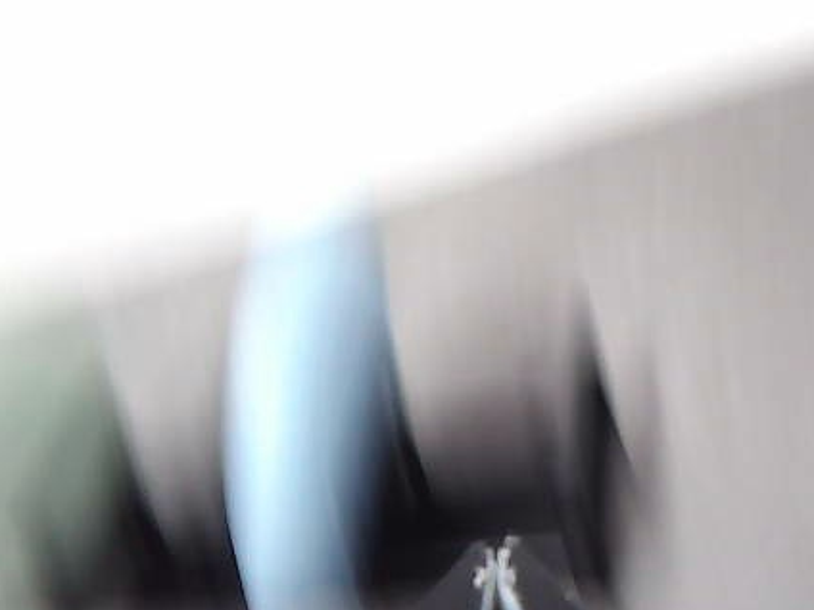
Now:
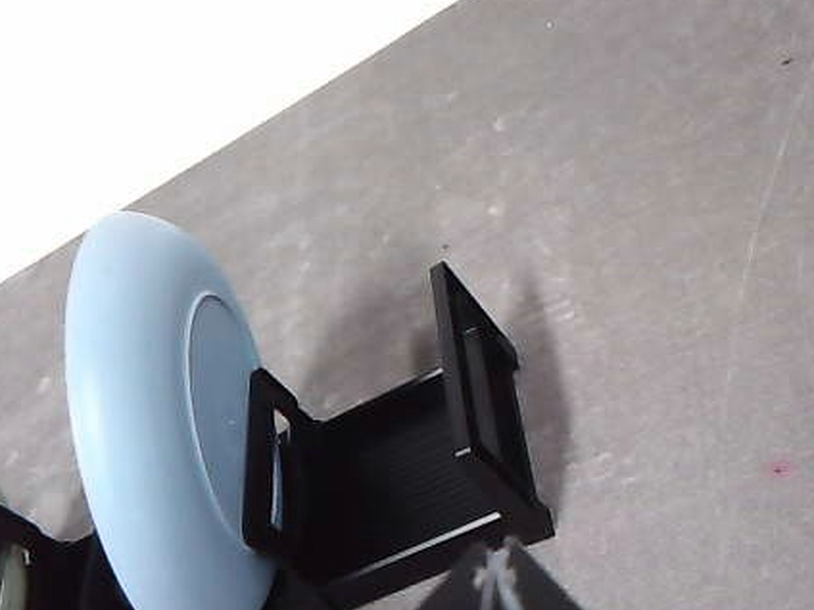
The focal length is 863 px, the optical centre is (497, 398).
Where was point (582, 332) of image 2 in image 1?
[683, 430]
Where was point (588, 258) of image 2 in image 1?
[706, 363]
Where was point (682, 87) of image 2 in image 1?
out of view
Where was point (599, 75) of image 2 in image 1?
[760, 199]
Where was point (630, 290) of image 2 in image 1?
[740, 405]
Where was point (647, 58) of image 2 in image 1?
[810, 196]
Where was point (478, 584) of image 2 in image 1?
on the gripper
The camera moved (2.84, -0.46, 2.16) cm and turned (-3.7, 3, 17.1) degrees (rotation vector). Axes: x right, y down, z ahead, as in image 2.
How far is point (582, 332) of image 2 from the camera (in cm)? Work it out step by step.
Match in image 1: (683, 430)
Lens distortion: small
With the camera's turn undone = (683, 430) rotated by (3.7, -3, -17.1) degrees = (630, 326)
Parallax in x = 630 - 582 = 48 px
Pixels from centre = 630 - 497 = 133 px
Depth = (focal length · move right - pixels from centre · move ahead) / parallax = (863 · 2.84 - 133 · 2.16) / 48 = (2450.92 - 287.28) / 48 = 2163.64 / 48 = 45.1 cm
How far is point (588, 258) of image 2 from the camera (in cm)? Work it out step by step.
Match in image 1: (706, 363)
Lens distortion: small
With the camera's turn undone = (706, 363) rotated by (3.7, -3, -17.1) degrees = (633, 255)
Parallax in x = 633 - 588 = 45 px
Pixels from centre = 633 - 497 = 136 px
Depth = (focal length · move right - pixels from centre · move ahead) / parallax = (863 · 2.84 - 136 · 2.16) / 45 = (2450.92 - 293.76) / 45 = 2157.16 / 45 = 47.9 cm
